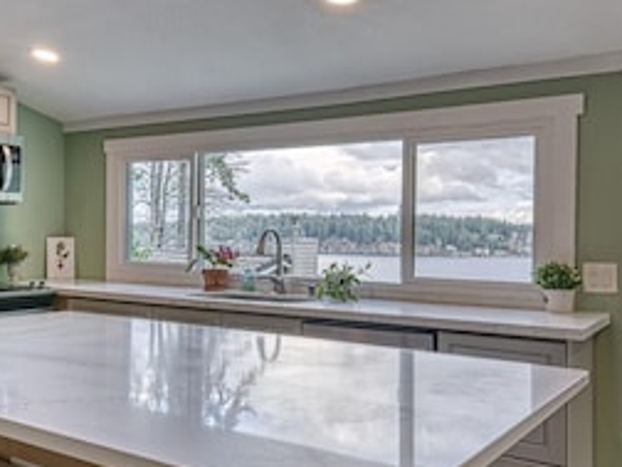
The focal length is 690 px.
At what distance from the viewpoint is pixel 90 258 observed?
4.73m

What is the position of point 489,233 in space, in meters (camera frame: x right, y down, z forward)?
(0.82, 0.00, 3.55)

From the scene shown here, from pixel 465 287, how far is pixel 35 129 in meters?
3.01

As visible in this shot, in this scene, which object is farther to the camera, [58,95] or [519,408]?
[58,95]

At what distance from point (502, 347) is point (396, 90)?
144 cm

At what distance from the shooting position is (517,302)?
136 inches

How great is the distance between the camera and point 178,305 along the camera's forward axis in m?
3.62

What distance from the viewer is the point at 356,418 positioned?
47.5 inches

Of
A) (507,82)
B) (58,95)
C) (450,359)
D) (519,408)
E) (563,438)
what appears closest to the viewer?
(519,408)

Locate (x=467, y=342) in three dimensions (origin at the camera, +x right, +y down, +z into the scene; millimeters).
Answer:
(597, 436, 2924)

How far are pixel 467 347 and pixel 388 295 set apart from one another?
34.3 inches

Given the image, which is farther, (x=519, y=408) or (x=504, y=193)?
(x=504, y=193)

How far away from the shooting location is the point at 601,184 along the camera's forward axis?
10.7 ft

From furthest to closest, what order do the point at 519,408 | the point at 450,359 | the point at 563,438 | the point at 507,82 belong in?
the point at 507,82, the point at 563,438, the point at 450,359, the point at 519,408

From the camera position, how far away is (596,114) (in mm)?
3255

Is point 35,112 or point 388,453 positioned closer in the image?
point 388,453

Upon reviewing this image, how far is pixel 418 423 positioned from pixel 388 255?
2.64 m

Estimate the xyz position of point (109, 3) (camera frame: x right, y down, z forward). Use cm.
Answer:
(-94, -106, 307)

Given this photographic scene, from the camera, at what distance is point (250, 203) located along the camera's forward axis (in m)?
4.29

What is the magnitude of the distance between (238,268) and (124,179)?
1102mm

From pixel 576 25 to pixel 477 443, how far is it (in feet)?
7.74

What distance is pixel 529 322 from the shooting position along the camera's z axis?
288 cm

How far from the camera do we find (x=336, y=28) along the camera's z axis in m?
3.14
